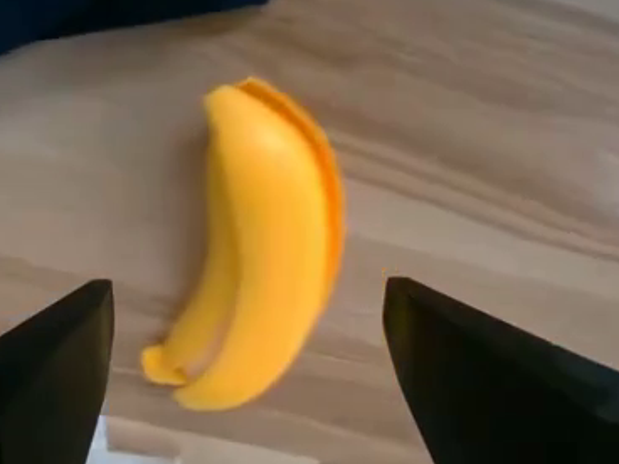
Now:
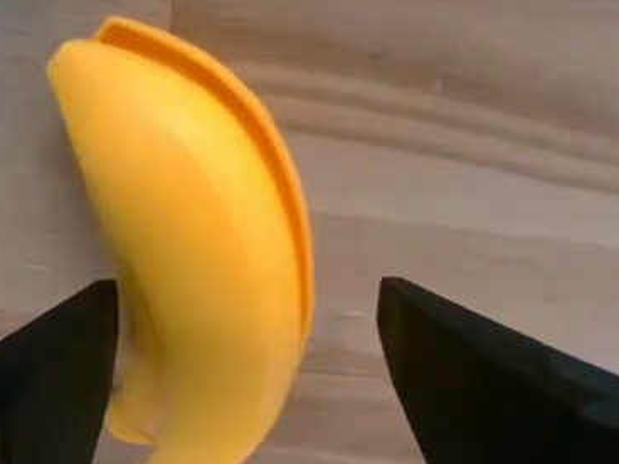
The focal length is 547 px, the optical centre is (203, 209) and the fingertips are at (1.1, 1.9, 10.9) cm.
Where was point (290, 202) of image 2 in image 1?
[334, 221]
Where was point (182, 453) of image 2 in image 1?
[219, 383]
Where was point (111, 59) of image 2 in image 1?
[250, 102]
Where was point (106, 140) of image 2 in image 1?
[243, 155]
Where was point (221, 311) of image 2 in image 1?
[278, 285]
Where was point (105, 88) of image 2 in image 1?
[245, 119]
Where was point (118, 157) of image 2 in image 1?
[248, 169]
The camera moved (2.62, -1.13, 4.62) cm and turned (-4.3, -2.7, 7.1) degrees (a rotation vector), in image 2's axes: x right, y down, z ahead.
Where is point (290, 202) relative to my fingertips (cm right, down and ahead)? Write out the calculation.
Same point in image 1: (334, 221)
Lens distortion: small
Corrected for the turn = (334, 221) rotated by (4.3, 2.7, -7.1) degrees = (360, 162)
Shift in x = 360 - 290 = 70 px
Pixels from centre = 360 - 203 = 157 px
Depth = (focal length * move right - pixels from centre * move ahead) / shift = (547 * 2.62 - 157 * 4.62) / 70 = (1433.14 - 725.34) / 70 = 707.8 / 70 = 10.1 cm
Right of the camera = (x - centre x) * depth / focal length = (290 - 203) * 10.1 / 547 = 1.6 cm
Down from the camera = (y - centre y) * depth / focal length = (202 - 209) * 10.1 / 547 = -0.1 cm
From the fingertips = (right, down, depth) - fingertips = (1.6, -0.1, 10.1) - (1.1, 1.9, 10.9) = (0.5, -2.0, -0.8) cm
Would closing now pinch that exact spot? no
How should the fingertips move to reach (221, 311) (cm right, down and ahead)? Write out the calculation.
Same point in image 1: (278, 285)
Lens distortion: small
Corrected for the turn = (278, 285) rotated by (4.3, 2.7, -7.1) degrees = (310, 233)
Shift in x = 310 - 221 = 89 px
Pixels from centre = 310 - 203 = 107 px
Depth = (focal length * move right - pixels from centre * move ahead) / shift = (547 * 2.62 - 107 * 4.62) / 89 = (1433.14 - 494.34) / 89 = 938.8 / 89 = 10.5 cm
Right of the camera = (x - centre x) * depth / focal length = (221 - 203) * 10.5 / 547 = 0.3 cm
Down from the camera = (y - centre y) * depth / focal length = (311 - 209) * 10.5 / 547 = 2.0 cm
From the fingertips = (right, down, depth) - fingertips = (0.3, 2.0, 10.5) - (1.1, 1.9, 10.9) = (-0.8, 0.1, -0.4) cm
Would closing now pinch that exact spot? yes
